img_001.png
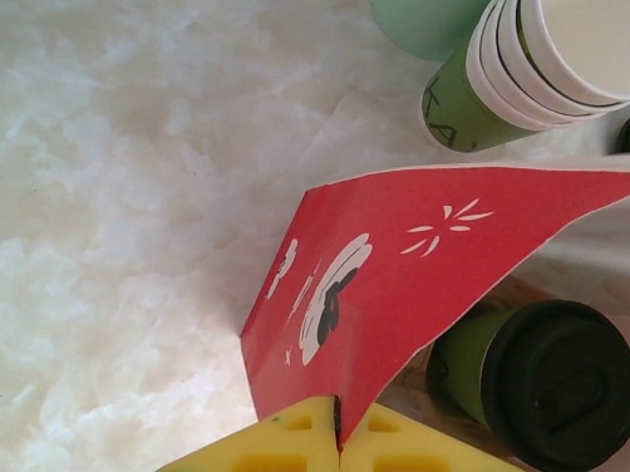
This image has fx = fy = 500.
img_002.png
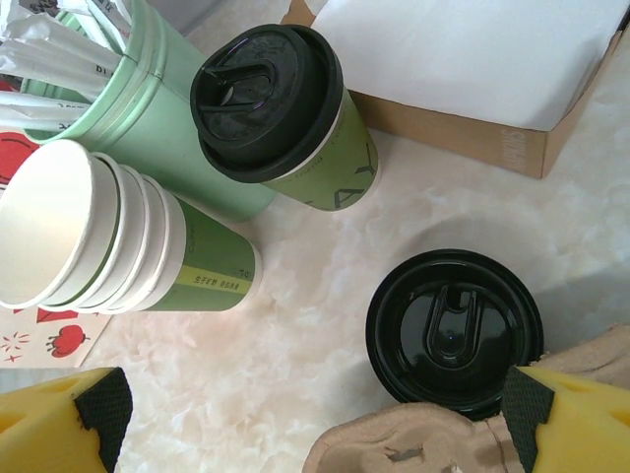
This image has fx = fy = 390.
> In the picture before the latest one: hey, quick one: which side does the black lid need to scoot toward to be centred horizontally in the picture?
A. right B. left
B
